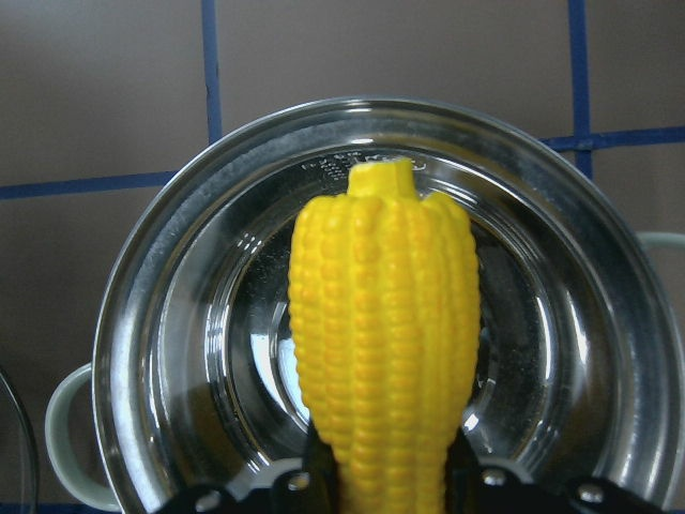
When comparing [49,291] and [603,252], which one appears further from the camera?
[49,291]

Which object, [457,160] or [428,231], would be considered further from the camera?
[457,160]

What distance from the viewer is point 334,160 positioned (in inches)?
8.50

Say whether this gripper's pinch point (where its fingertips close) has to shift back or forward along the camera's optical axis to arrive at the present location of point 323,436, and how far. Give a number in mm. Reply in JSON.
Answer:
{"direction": "back", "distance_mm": 28}

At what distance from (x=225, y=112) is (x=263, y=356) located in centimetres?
16.7

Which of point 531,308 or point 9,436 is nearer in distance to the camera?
point 531,308

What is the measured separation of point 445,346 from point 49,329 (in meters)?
0.34

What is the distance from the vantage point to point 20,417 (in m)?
0.36

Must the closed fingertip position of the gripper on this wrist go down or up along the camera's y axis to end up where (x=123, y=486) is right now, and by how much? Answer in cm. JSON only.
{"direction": "down", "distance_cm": 3.8}

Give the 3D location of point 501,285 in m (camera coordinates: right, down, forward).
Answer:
(0.083, 0.014, 0.263)

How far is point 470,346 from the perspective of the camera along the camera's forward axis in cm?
13.0

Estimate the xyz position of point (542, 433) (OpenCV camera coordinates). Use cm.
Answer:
(9.5, 8.4, 23.8)

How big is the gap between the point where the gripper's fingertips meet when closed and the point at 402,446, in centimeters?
3.6

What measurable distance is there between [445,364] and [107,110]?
325 mm

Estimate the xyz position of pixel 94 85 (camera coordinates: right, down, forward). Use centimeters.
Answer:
(-17.7, -12.4, 35.2)

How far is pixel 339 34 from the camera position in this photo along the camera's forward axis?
0.33 meters

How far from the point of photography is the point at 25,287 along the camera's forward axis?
362 mm

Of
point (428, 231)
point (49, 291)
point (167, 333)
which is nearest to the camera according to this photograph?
point (428, 231)

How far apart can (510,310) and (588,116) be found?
140mm

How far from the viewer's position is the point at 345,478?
13.0 cm

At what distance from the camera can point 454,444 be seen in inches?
5.18

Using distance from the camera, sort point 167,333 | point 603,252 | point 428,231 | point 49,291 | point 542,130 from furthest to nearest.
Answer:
point 49,291 > point 542,130 > point 167,333 > point 603,252 > point 428,231

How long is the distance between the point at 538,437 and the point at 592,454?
36 millimetres

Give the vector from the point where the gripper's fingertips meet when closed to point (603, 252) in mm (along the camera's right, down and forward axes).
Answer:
(87, -60, 29)

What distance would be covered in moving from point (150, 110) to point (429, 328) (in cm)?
29.9

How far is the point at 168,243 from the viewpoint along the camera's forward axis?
0.712 ft

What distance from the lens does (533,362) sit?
251mm
